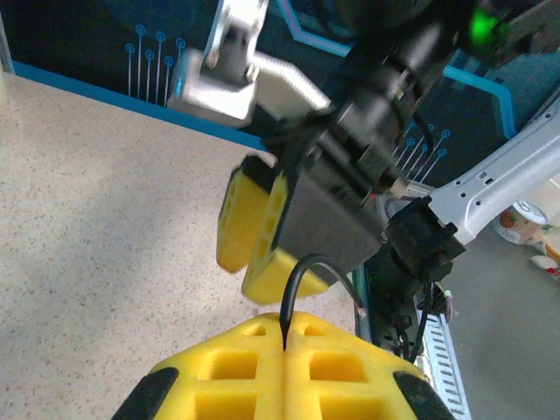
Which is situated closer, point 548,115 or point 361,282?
point 548,115

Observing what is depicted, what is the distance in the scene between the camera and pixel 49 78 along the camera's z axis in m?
0.660

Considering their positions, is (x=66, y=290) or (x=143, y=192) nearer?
(x=66, y=290)

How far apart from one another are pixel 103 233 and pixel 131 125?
257 millimetres

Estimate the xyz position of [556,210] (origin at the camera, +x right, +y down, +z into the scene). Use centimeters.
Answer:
(55.6, 0.2, 67.8)

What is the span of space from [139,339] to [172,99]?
0.283m

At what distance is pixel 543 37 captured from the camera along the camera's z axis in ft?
0.619

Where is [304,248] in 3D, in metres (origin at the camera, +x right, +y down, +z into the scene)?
(0.011, 0.017, 0.154)

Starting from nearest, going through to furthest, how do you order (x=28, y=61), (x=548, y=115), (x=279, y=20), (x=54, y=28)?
(x=548, y=115)
(x=279, y=20)
(x=54, y=28)
(x=28, y=61)

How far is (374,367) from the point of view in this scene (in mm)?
65

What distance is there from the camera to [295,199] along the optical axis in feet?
0.487

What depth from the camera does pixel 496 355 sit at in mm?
474

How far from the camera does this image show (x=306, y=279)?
15.6 centimetres

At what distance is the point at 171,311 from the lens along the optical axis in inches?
15.19

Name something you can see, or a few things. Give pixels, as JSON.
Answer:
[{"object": "black cable", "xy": [292, 287]}]

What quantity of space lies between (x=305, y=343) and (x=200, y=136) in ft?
2.032

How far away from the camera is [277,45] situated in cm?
59.9

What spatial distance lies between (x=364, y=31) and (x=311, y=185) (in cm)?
9.8
